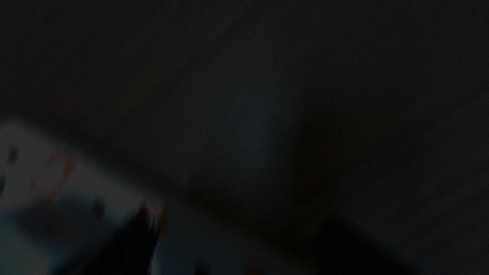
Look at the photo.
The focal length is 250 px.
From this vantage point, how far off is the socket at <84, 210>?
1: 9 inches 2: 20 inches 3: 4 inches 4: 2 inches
3
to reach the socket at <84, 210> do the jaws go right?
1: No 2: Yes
1
